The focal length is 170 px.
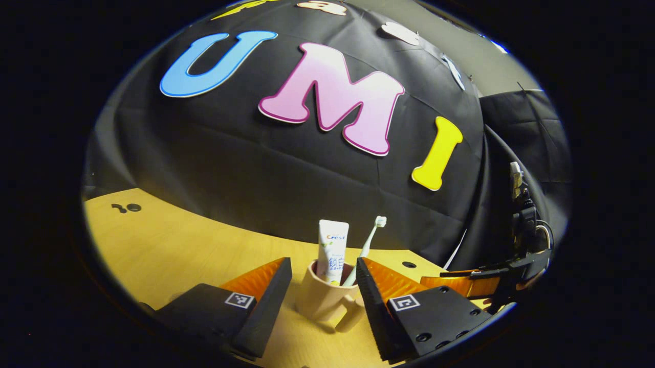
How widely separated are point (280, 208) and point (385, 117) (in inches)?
15.62

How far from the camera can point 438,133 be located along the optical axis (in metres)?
0.459

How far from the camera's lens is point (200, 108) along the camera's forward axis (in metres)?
0.246

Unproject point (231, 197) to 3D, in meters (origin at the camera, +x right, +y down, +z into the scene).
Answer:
(-0.232, 0.023, 0.348)

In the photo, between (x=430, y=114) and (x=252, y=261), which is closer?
(x=252, y=261)

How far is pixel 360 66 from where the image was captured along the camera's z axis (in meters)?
0.335

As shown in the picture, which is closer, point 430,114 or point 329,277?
point 329,277

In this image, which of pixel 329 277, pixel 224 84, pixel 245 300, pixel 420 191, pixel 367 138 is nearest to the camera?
pixel 245 300

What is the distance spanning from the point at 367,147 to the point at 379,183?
123 millimetres

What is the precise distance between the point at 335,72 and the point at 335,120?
160 mm

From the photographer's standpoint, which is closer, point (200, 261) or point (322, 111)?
point (200, 261)

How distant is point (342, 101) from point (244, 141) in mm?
257

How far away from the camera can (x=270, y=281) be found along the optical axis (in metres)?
0.094

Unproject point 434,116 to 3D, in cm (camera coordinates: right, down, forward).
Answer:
(39.4, -29.8, 45.0)

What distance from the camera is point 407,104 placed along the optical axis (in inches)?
16.16

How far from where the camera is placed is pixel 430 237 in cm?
56.9

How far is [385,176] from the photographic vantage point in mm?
448

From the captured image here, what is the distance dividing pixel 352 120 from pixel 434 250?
2.385 feet

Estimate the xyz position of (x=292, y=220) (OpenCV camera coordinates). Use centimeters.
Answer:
(-8.9, 9.3, 41.1)

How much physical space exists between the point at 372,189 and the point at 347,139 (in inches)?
6.98

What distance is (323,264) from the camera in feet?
0.612

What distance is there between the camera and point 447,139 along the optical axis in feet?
1.563

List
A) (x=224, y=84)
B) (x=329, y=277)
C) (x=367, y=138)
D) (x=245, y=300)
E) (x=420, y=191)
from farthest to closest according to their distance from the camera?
(x=420, y=191) → (x=367, y=138) → (x=224, y=84) → (x=329, y=277) → (x=245, y=300)
